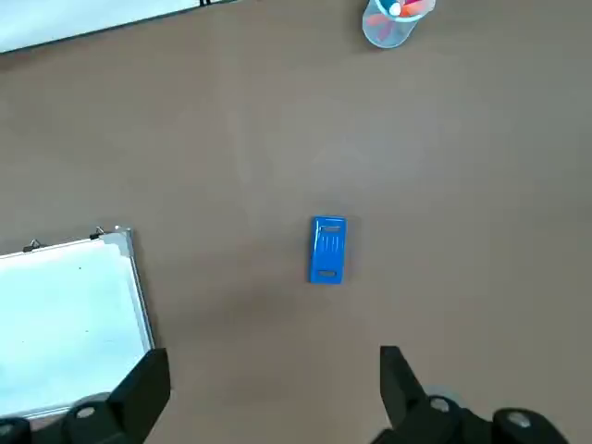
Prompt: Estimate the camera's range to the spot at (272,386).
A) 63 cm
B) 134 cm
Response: A

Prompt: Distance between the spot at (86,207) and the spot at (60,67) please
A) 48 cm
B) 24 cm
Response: B

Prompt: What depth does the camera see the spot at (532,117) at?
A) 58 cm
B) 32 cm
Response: A

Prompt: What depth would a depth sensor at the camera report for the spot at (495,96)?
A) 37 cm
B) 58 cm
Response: B

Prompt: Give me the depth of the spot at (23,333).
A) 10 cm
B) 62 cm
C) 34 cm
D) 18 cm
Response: B

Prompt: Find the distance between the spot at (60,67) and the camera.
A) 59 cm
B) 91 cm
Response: A

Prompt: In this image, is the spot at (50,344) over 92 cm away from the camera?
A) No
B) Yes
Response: A

